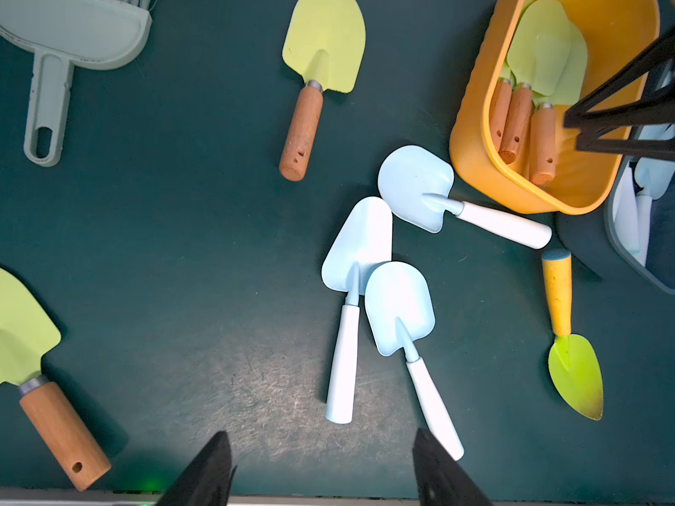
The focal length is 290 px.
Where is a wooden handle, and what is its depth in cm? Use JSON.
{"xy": [58, 423], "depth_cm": 21.2}
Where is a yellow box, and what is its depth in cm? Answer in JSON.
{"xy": [616, 21], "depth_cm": 31.2}
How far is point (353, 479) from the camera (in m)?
0.300
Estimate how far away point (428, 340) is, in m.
0.312
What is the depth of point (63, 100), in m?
0.221
